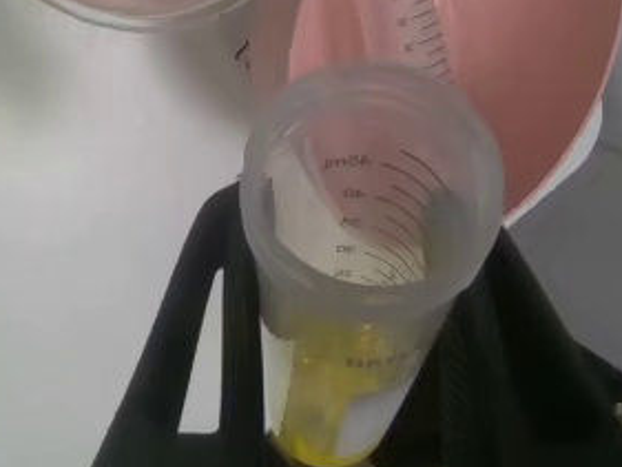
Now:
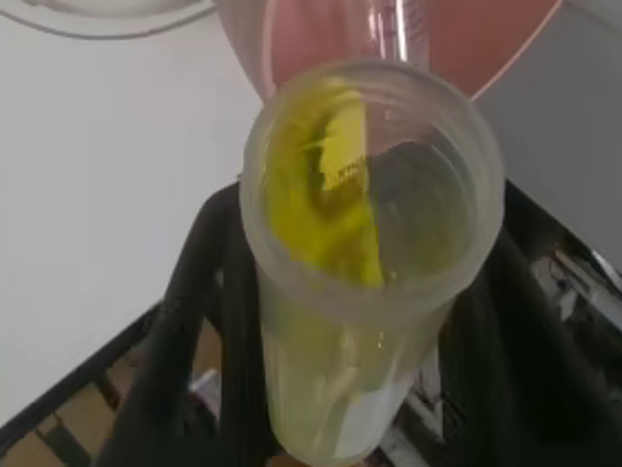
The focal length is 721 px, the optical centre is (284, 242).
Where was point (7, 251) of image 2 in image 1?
[84, 376]
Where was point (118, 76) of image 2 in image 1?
[186, 203]
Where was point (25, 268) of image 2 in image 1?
[100, 399]
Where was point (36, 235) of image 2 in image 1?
[111, 362]
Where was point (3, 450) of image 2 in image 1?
out of view
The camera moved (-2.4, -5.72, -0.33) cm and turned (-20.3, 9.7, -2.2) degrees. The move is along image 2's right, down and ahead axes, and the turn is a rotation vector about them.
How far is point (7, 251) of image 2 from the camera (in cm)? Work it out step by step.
Match in image 1: (84, 376)
Lens distortion: small
Without the rotation = (84, 376) rotated by (20.3, -9.7, 2.2) degrees = (-57, 107)
Parallax in y = 107 - 251 = -144 px
Pixels from centre = 107 - 242 = -135 px
Depth = (focal length * move down - pixels from centre * move ahead) / parallax = (721 * (-5.72) - (-135) * (-0.33)) / (-144) = (-4124.12 - 44.55) / (-144) = -4168.67 / (-144) = 28.9 cm
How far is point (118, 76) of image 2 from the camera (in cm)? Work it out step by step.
Match in image 1: (186, 203)
Lens distortion: small
Without the rotation = (186, 203) rotated by (20.3, -9.7, 2.2) degrees = (48, -85)
Parallax in y = -85 - 76 = -161 px
Pixels from centre = -85 - 242 = -327 px
Depth = (focal length * move down - pixels from centre * move ahead) / parallax = (721 * (-5.72) - (-327) * (-0.33)) / (-161) = (-4124.12 - 107.91) / (-161) = -4232.03 / (-161) = 26.3 cm
